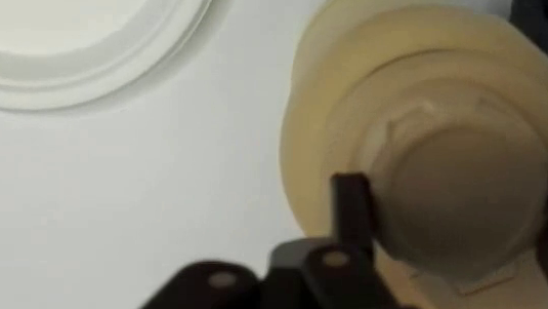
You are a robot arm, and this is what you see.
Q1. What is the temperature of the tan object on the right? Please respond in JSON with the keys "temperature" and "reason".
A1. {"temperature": null, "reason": "The temperature of the object cannot be determined from a photo."}

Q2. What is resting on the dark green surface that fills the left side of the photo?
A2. The surface on the left side is white rather than dark green, and a round, rimmed object is partly visible on it at the top.

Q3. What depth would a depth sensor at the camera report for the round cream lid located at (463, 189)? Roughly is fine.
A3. 6 inches

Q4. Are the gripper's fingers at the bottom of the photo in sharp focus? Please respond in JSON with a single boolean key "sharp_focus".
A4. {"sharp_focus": false}

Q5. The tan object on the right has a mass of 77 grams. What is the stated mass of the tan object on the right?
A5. The stated mass of the tan object is 77 grams.

